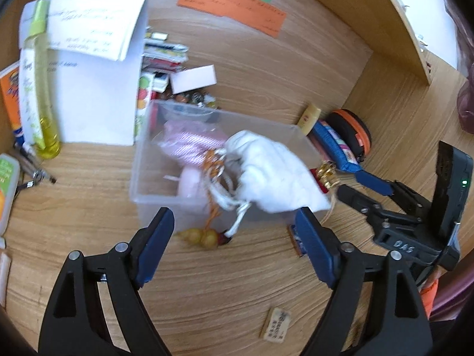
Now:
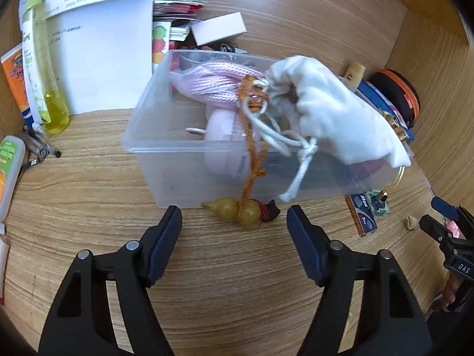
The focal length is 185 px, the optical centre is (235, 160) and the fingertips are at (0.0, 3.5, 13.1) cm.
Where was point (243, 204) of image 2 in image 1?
[206, 233]
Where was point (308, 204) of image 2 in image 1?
[254, 232]
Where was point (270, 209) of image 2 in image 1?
[224, 236]
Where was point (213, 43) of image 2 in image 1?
[187, 92]
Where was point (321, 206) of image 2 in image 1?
[265, 234]
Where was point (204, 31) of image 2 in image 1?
[180, 82]
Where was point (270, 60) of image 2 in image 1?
[233, 114]
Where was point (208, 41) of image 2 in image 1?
[183, 90]
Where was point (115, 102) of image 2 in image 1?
[101, 138]
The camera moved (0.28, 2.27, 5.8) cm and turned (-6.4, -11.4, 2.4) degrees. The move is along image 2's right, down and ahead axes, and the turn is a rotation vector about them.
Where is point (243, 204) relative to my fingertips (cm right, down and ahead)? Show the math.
In image 1: (206, 233)
Lens distortion: small
Without the rotation = (206, 233) rotated by (6.4, 11.4, -2.4) degrees = (246, 210)
Parallax in y = 210 − 204 = 6 px, too small to triangulate
Estimated depth ≈ 12.4 cm
Right of the camera = (x − centre x) × depth ÷ focal length = (243 − 235) × 12.4 ÷ 185 = 0.5 cm
Down from the camera = (y − centre y) × depth ÷ focal length = (204 − 160) × 12.4 ÷ 185 = 2.9 cm
From the fingertips = (right, down, depth) − fingertips = (0.5, 2.9, 12.4) − (0.0, 3.5, 13.1) = (0.5, -0.6, -0.7) cm
Is that point where the fingertips would close? yes
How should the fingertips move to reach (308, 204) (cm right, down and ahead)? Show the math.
In image 1: (254, 232)
Lens distortion: too large to triangulate
Estimated depth ≈ 16.4 cm
Right of the camera ≈ 7.0 cm
Down from the camera ≈ 4.2 cm
From the fingertips = (right, down, depth) − fingertips = (7.0, 4.2, 16.4) − (0.0, 3.5, 13.1) = (7.0, 0.7, 3.3) cm
Is that point where the fingertips would close? no
